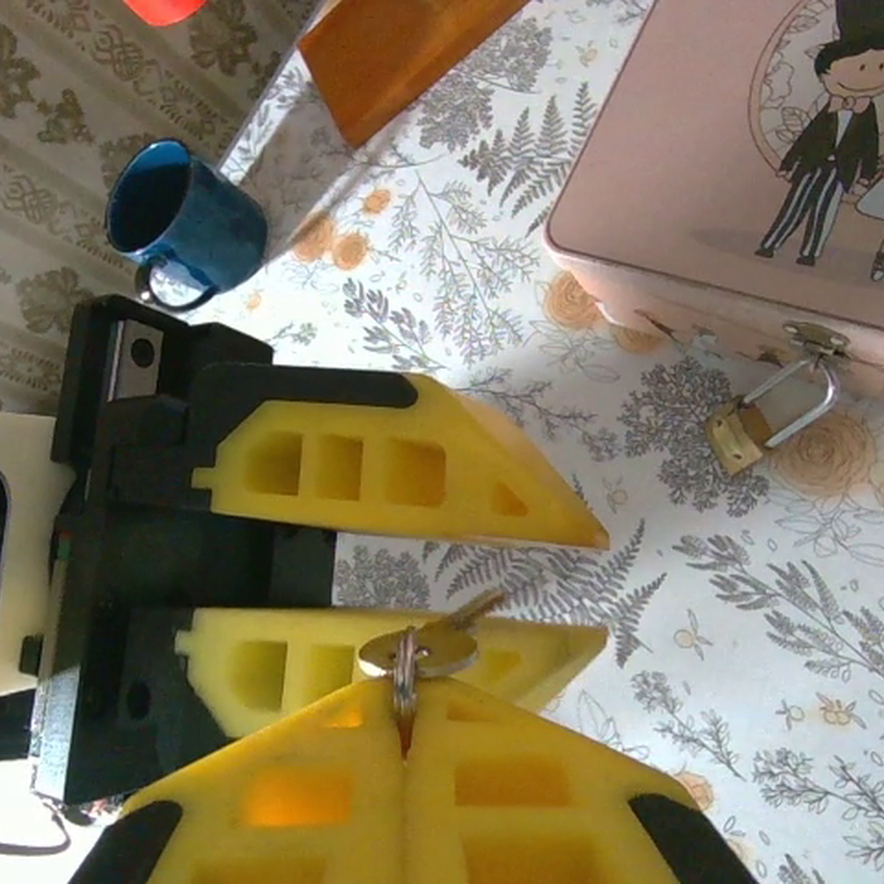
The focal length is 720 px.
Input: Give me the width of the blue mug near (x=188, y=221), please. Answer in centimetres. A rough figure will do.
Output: about 9 centimetres
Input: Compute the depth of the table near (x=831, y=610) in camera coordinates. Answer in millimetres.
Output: about 304 millimetres
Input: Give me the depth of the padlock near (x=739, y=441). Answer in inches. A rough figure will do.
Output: about 13 inches
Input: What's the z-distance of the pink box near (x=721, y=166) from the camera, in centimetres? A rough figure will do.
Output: about 29 centimetres
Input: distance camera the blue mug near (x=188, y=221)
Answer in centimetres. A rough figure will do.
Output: about 49 centimetres
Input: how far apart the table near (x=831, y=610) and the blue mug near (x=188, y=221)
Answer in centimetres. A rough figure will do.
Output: about 43 centimetres
